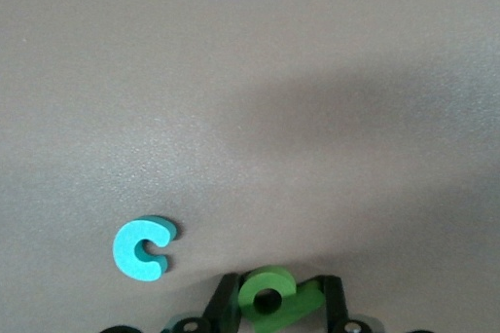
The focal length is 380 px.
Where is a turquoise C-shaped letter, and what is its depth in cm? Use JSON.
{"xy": [138, 264], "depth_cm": 14.8}
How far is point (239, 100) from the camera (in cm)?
15.1
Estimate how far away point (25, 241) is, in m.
0.155
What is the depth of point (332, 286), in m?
0.149
